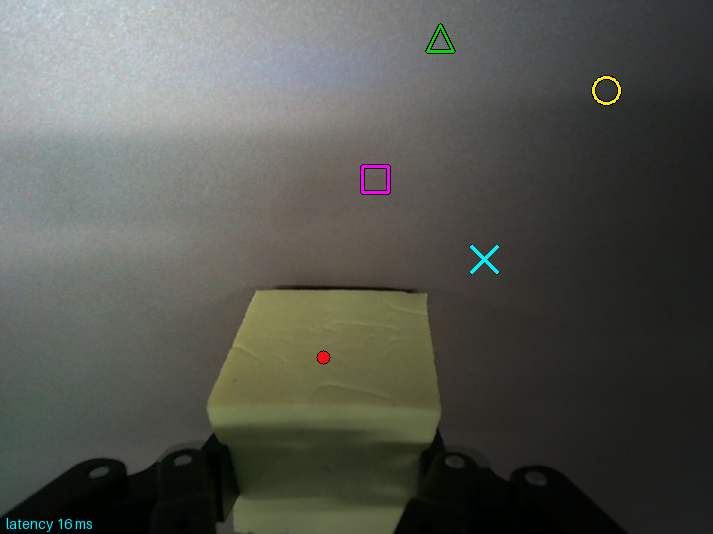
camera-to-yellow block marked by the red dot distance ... 12.9 centimetres.
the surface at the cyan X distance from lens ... 15.8 centimetres.
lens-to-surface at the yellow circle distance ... 13.2 centimetres.
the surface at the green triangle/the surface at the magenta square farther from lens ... The surface at the magenta square.
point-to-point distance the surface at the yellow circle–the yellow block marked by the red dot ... 11.9 centimetres.
